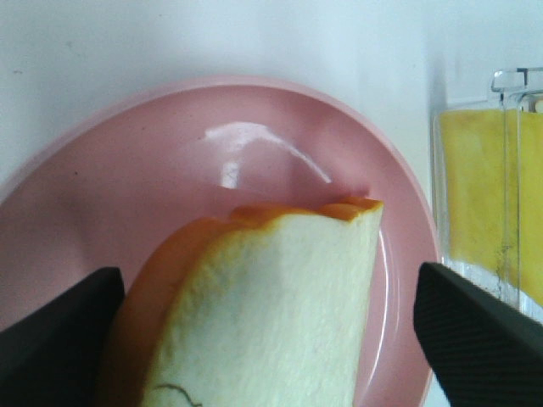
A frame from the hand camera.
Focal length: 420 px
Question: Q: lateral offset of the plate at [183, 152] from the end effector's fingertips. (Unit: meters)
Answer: Left by 0.032 m.

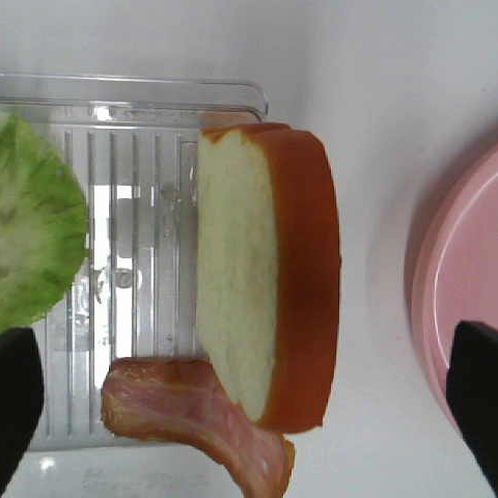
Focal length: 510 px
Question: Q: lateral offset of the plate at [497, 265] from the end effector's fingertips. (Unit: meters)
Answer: Right by 0.146 m.

